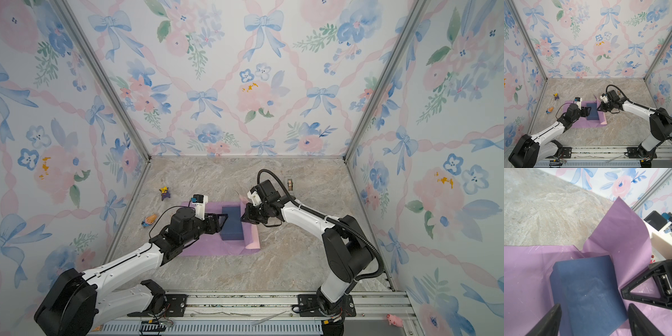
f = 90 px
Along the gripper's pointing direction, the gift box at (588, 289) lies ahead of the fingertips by 58mm.
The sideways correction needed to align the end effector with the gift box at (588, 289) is 13mm left.
